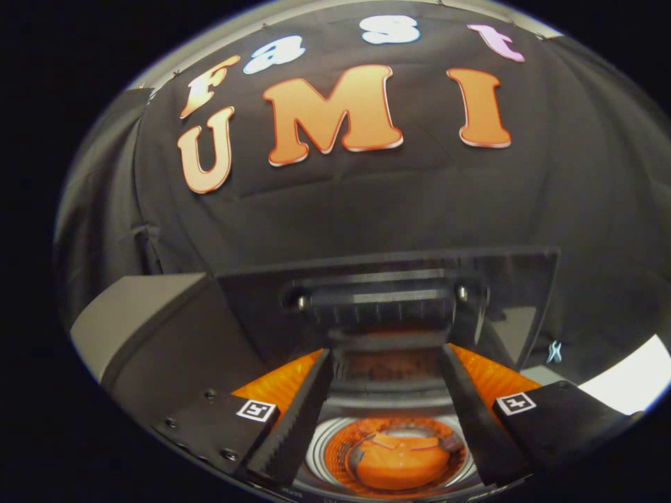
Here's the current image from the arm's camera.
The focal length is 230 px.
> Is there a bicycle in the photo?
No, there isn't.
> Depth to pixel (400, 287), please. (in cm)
21.3
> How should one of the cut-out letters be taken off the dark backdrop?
Peel it off gently by its edges.
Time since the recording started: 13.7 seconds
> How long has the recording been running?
It has been running for 13.7 seconds.
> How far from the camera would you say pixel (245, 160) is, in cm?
62.1
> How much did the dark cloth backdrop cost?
The photo can't tell us what the backdrop cost.
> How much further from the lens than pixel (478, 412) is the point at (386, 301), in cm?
16.4
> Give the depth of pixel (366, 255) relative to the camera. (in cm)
66.2
